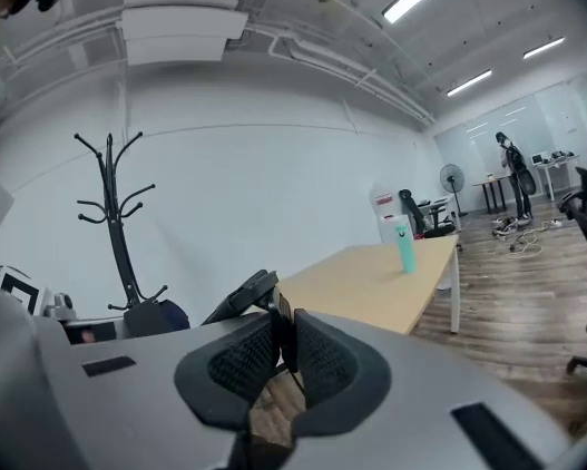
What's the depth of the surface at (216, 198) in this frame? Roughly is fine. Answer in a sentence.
It's roughly 4 feet from the lens.

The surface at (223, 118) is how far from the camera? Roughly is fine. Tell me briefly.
Maybe 4 feet.

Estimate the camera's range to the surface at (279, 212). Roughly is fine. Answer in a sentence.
I'd say 5 feet.

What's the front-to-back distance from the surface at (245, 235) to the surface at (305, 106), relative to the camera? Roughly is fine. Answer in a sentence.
The surface at (305, 106) is 2 feet farther back.

